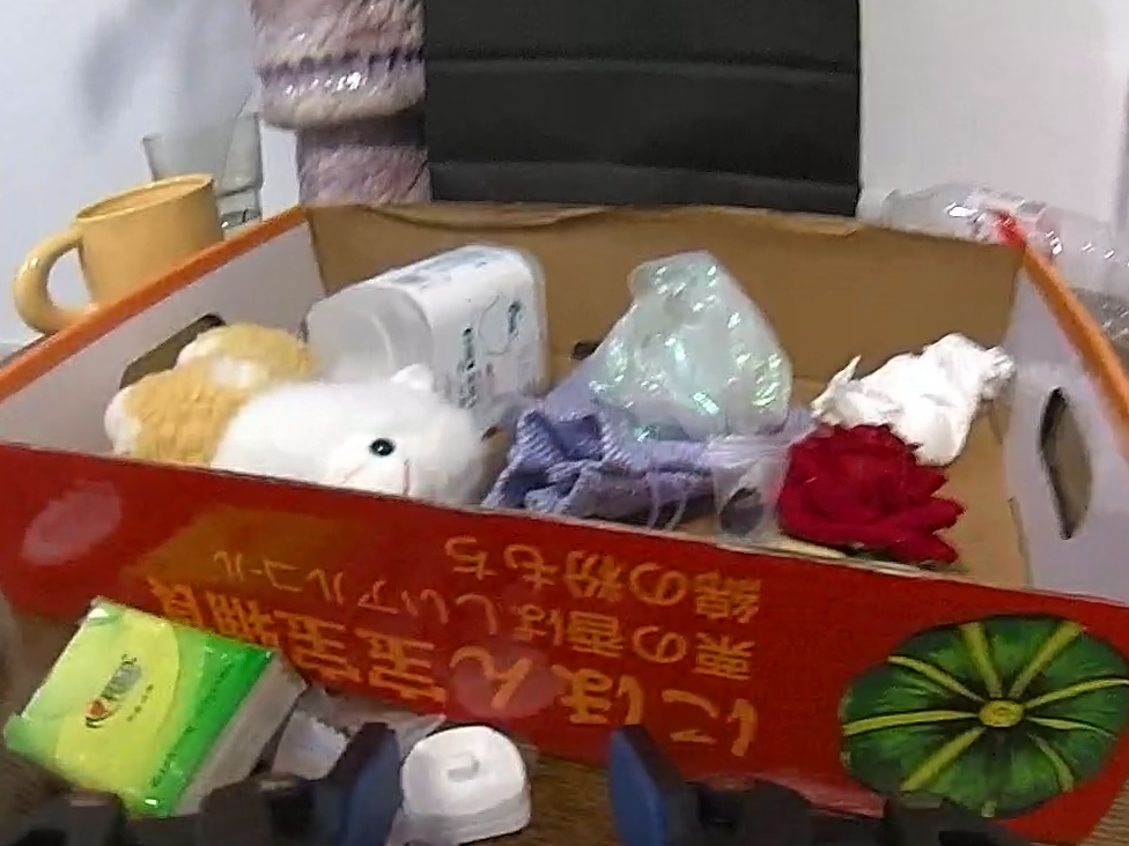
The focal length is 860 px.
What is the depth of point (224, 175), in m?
0.532
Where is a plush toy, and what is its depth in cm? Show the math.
Location: (390, 435)
Endpoints: (241, 406), (482, 441)
Size in the image = √((482 - 241)² + (441 - 406)²) = 244 px
Actual size ≈ 7.2 cm
Distance from the camera = focal length × actual size / size in the image = 860 × 7.2 / 244 = 25.4 cm
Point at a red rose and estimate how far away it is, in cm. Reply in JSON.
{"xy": [860, 487], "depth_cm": 22.4}
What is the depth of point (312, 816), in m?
0.091
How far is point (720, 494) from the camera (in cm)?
23.8
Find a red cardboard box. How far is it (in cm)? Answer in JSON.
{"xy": [1008, 685], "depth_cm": 13.5}
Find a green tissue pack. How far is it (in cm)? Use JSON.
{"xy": [153, 711], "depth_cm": 18.4}
